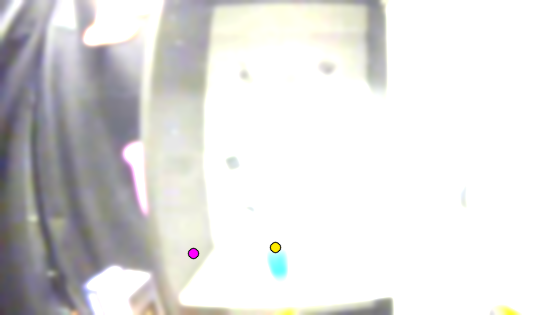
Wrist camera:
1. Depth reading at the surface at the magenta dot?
63.6 cm
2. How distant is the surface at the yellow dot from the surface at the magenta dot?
18.8 cm
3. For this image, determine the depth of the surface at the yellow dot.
54.2 cm
